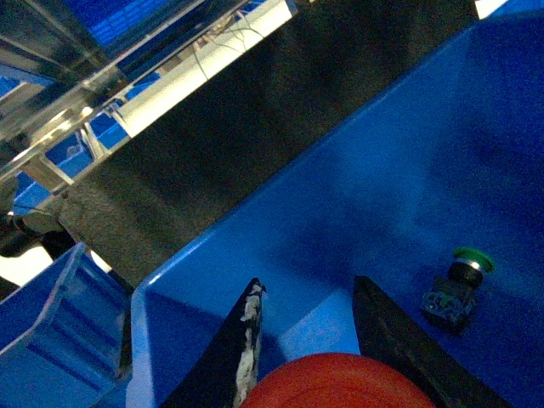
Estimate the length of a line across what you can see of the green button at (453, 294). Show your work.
Actual size ≈ 8.1 cm
Endpoints: (437, 327), (476, 250)
Size in the image = √((476 − 437)² + (327 − 250)²) = 86 px
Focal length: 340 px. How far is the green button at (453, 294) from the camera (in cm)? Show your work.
Distance from the camera = focal length × actual size ÷ size in the image = 340 × 8.1 ÷ 86 = 32.0 cm
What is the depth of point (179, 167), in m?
0.324
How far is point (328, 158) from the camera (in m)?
0.354
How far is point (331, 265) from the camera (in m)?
0.402
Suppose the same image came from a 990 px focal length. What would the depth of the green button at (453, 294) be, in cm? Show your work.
Distance from the camera = focal length × actual size ÷ size in the image = 990 × 8.1 ÷ 86 = 93.2 cm
